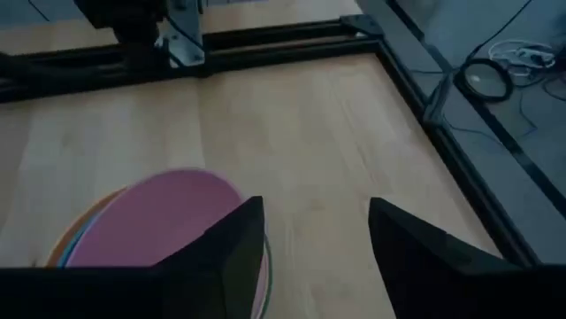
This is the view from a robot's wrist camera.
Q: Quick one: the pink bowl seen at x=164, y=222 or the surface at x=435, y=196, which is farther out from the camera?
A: the surface at x=435, y=196
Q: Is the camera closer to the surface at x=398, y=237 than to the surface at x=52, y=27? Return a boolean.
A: true
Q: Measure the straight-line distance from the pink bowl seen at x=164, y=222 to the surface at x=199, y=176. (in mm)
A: 55 mm
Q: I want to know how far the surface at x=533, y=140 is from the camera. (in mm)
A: 1409 mm
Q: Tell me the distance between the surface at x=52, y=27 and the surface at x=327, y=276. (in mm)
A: 588 mm
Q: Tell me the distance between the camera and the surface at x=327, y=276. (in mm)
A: 294 mm
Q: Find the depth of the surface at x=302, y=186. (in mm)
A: 348 mm
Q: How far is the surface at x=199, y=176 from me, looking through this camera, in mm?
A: 252 mm
